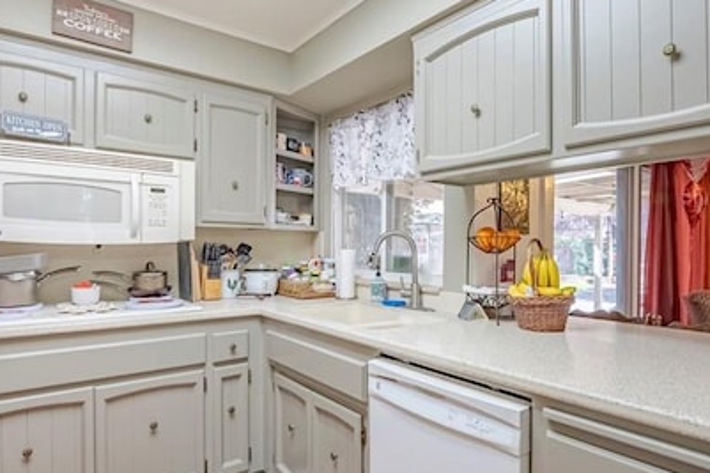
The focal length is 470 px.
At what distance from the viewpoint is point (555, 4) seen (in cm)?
141

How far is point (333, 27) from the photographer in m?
2.40

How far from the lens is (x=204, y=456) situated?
6.95 ft

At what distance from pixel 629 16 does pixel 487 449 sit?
1.19m

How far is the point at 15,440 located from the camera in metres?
1.76

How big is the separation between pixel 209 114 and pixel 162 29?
0.45 meters

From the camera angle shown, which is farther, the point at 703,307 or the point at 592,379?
the point at 703,307

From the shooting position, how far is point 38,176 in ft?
6.89

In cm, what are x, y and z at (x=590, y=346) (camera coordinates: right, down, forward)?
(71, 33, 133)

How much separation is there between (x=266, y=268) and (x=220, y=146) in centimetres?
75

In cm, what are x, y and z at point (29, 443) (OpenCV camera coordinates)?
(-118, 76, 178)

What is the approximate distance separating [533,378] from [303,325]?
3.46 feet

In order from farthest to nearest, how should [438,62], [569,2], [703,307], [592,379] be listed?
1. [703,307]
2. [438,62]
3. [569,2]
4. [592,379]

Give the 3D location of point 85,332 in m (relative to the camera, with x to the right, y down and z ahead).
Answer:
(-1.03, 0.37, 1.88)

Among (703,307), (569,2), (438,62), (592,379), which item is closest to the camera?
(592,379)

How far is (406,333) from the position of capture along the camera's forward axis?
5.09 ft

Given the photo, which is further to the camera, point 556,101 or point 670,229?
point 670,229

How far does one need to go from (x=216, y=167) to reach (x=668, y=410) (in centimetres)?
235

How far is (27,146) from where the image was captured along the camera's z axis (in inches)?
82.5

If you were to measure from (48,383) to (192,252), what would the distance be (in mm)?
918

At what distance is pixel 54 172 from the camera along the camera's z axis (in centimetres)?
213

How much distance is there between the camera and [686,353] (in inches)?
48.0

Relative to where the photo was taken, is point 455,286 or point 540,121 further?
point 455,286
